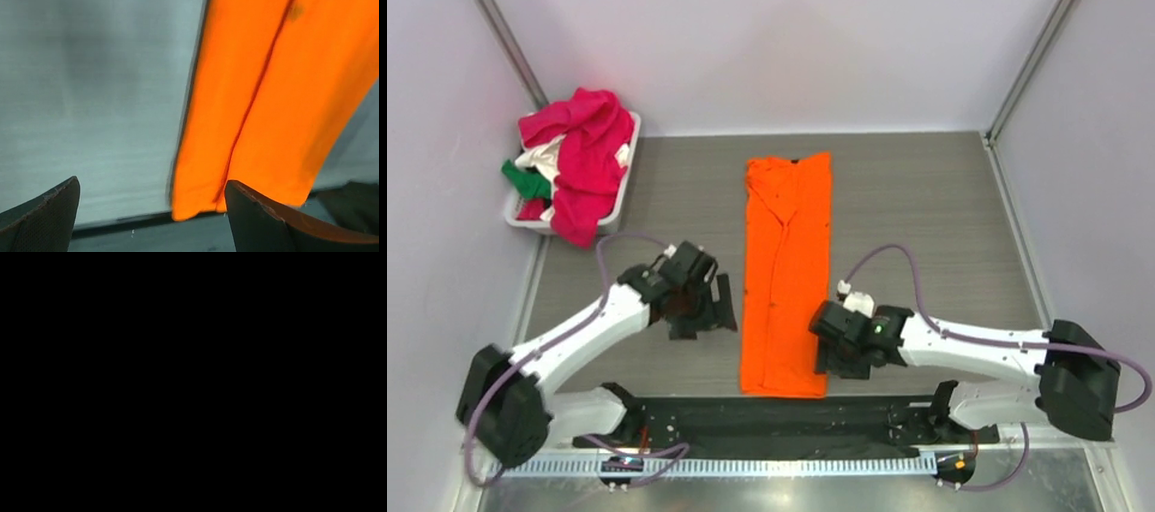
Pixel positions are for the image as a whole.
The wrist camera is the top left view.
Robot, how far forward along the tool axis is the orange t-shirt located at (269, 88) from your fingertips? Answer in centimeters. Approx. 9.9 cm.
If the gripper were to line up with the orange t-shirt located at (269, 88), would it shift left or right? Right.
